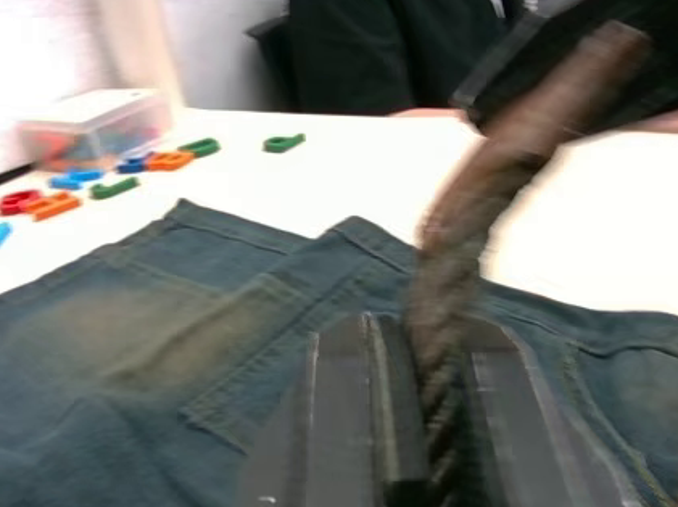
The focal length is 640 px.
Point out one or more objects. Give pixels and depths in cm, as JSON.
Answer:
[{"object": "woven strap", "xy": [435, 398], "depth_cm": 7.1}]

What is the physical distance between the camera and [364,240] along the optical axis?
1.329ft

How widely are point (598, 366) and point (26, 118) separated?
25.52 inches

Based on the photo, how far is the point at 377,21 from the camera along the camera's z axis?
849mm

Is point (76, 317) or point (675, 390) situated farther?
point (76, 317)

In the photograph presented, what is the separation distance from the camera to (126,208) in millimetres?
580

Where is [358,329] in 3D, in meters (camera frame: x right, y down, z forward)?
(0.002, 0.010, 0.080)

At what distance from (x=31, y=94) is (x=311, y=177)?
36.0 cm

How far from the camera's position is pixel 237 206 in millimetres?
548

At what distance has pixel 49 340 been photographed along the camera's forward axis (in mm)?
386

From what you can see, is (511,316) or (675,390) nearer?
(675,390)

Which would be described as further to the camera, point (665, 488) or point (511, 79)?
point (665, 488)

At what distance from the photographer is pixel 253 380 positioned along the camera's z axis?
31.6 cm

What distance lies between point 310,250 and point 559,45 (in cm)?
29.7

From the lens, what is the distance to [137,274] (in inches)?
17.64

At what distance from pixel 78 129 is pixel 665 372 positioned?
59.6 cm

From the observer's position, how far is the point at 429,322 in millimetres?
74

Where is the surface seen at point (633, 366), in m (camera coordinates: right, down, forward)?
(0.130, 0.050, 0.269)
